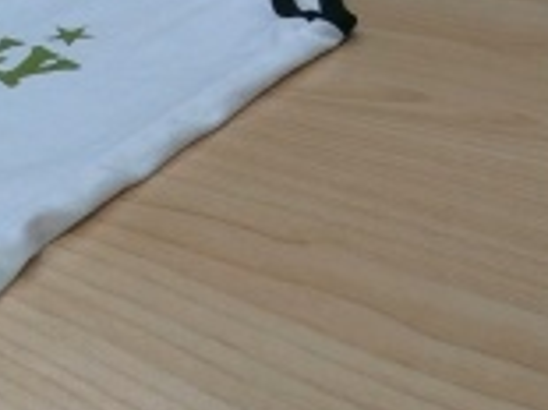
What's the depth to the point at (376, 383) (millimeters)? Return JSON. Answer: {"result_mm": 166}
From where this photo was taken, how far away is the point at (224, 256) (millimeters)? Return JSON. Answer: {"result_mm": 201}
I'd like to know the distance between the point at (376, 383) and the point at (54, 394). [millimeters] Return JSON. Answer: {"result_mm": 70}
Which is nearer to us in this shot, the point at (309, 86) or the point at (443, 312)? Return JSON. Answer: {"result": "point at (443, 312)"}
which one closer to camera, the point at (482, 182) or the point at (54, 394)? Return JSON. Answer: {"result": "point at (54, 394)"}
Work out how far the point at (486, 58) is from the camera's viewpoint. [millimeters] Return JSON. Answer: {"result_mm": 302}
